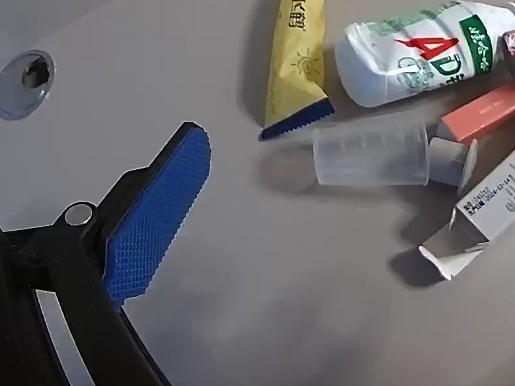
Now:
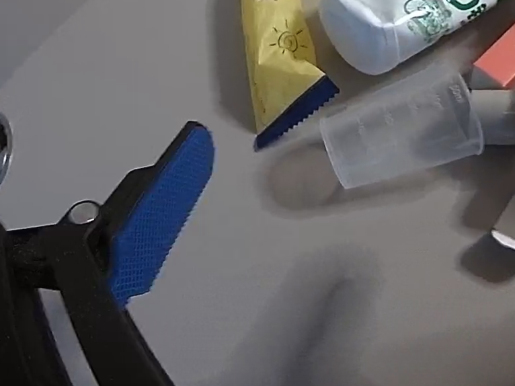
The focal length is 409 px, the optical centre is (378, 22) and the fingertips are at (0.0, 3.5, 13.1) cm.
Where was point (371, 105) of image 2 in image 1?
[355, 128]
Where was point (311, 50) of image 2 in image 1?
[321, 76]
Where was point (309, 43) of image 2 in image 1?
[321, 71]
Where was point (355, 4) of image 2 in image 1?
[362, 51]
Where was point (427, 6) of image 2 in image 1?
[416, 65]
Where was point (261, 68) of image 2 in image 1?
[280, 80]
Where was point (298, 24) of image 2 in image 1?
[316, 53]
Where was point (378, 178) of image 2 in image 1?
[346, 183]
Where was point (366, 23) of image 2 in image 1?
[367, 67]
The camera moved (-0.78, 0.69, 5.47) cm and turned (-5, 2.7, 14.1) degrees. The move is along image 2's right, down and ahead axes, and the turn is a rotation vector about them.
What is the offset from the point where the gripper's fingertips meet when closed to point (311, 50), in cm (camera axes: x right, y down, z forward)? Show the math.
Match in image 1: (321, 76)
Lens distortion: small
Corrected for the turn = (321, 76) rotated by (5, -2.7, -14.1) degrees = (313, 55)
Shift in y = 55 - 50 = 5 px, too small to triangulate
Depth: about 19.2 cm
Right of the camera = (x - centre x) * depth / focal length = (311 - 378) * 19.2 / 409 = -3.1 cm
Down from the camera = (y - centre y) * depth / focal length = (50 - 22) * 19.2 / 409 = 1.3 cm
Offset = (right, down, depth) - fingertips = (-3.1, 1.3, 19.2) - (0.0, 3.5, 13.1) = (-3.1, -2.2, 6.1) cm
Between the fingers? no
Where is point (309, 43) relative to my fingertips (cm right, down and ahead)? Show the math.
Match in image 1: (321, 71)
Lens distortion: small
Corrected for the turn = (321, 71) rotated by (5, -2.7, -14.1) degrees = (311, 50)
Shift in y = 50 - 43 = 7 px, too small to triangulate
Depth: about 19.4 cm
Right of the camera = (x - centre x) * depth / focal length = (309 - 378) * 19.4 / 409 = -3.3 cm
Down from the camera = (y - centre y) * depth / focal length = (43 - 22) * 19.4 / 409 = 1.0 cm
Offset = (right, down, depth) - fingertips = (-3.3, 1.0, 19.4) - (0.0, 3.5, 13.1) = (-3.3, -2.5, 6.3) cm
Between the fingers? no
